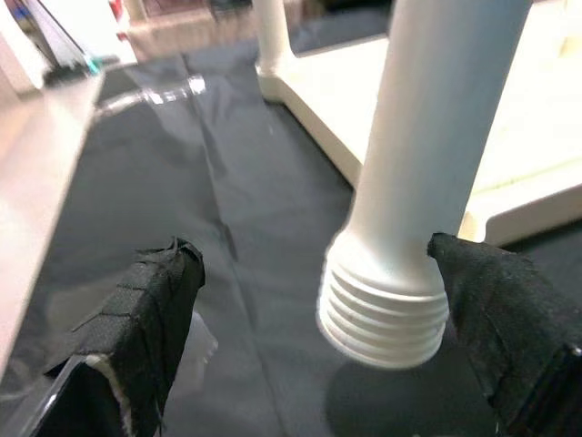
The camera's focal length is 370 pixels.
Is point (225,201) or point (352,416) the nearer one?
Point (352,416), I think.
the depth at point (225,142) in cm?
Estimated at 38.5 cm.
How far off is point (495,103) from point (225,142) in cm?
~31.2 cm
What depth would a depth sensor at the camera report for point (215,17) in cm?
Point (215,17) sits about 102.8 cm away.
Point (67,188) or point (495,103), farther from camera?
Point (67,188) lies farther out.
